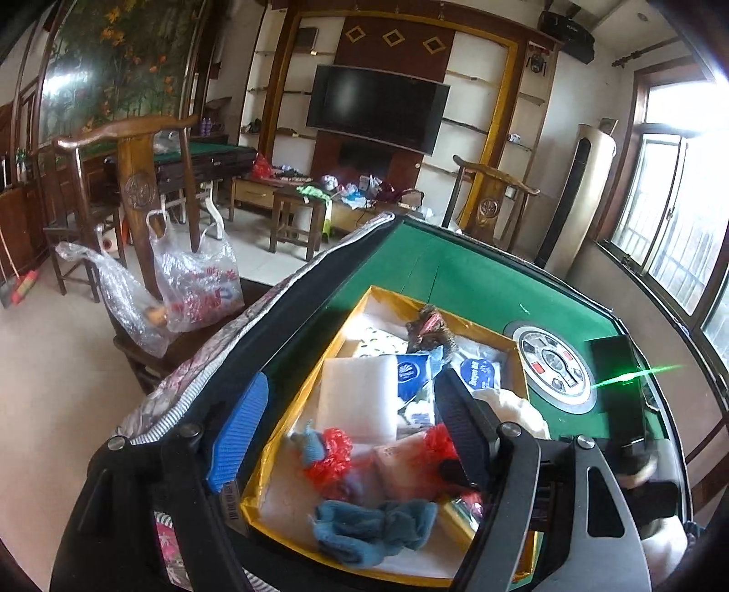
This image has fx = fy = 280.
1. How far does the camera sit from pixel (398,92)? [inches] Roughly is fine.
72 in
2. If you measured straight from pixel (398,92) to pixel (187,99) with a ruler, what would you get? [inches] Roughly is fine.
86 in
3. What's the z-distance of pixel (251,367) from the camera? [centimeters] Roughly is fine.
25 cm
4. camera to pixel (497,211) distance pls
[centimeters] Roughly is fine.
112 cm
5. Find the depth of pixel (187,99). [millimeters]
2042 mm
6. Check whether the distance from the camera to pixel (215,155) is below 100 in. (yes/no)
Yes
